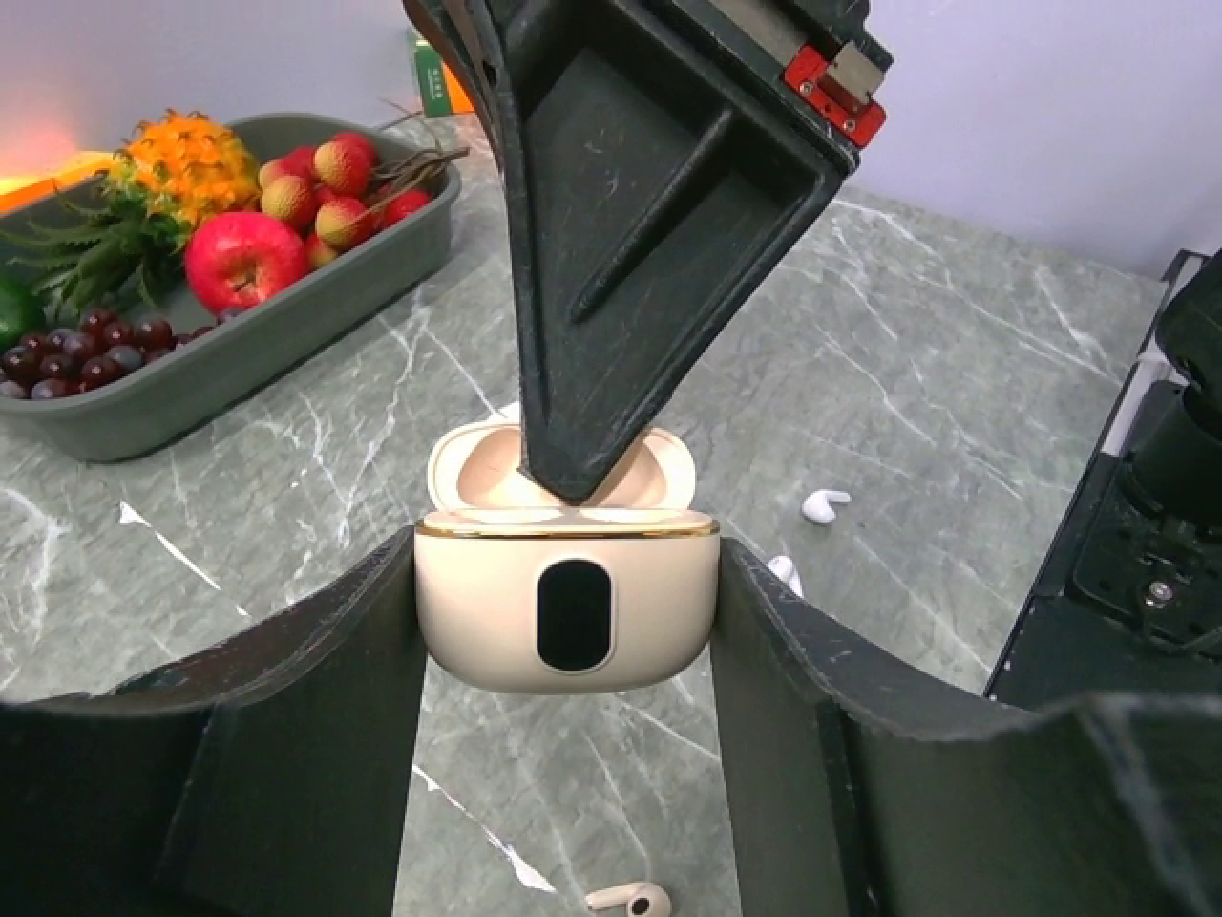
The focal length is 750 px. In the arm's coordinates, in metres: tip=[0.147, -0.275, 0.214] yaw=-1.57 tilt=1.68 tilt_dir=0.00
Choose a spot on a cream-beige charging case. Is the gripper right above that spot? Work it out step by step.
Cream-beige charging case: pixel (545, 597)
Going straight down, the gripper lands at: (591, 877)
Gap right in the image ≈ -0.004 m
Gap up in the image ≈ -0.023 m (as if seen from straight overhead; perspective puts the point's pixel above the landing spot)
Image right, in the arm's axes = (cos(yaw), sin(yaw)) = (cos(-1.57), sin(-1.57)) = (0.001, -1.000)
Image up, in the arm's axes = (-sin(yaw), cos(yaw)) = (1.000, 0.001)
Move = gap right × image right + gap up × image up = -0.004 × (0.001, -1.000) + (-0.023) × (1.000, 0.001) = (-0.023, 0.004) m
Goal = tip + move = (0.147, -0.275) + (-0.023, 0.004) = (0.124, -0.271) m
Length of the move = √((-0.023)² + 0.004²) = 0.023 m
Lined up (within 0.02 m)? 0.023 ≥ 0.02, so no
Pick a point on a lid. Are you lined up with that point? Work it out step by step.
Lid: pixel (478, 457)
Going straight down, the gripper lands at: (591, 877)
Gap right in the image ≈ -0.020 m
Gap up in the image ≈ 0.010 m
Image right, in the arm's axes = (cos(yaw), sin(yaw)) = (cos(-1.57), sin(-1.57)) = (0.001, -1.000)
Image up, in the arm's axes = (-sin(yaw), cos(yaw)) = (1.000, 0.001)
Move = gap right × image right + gap up × image up = -0.020 × (0.001, -1.000) + 0.010 × (1.000, 0.001) = (0.010, 0.020) m
Goal = tip + move = (0.147, -0.275) + (0.010, 0.020) = (0.157, -0.255) m
Length of the move = √(0.010² + 0.020²) = 0.022 m
Lined up (within 0.02 m)? 0.022 ≥ 0.02, so no
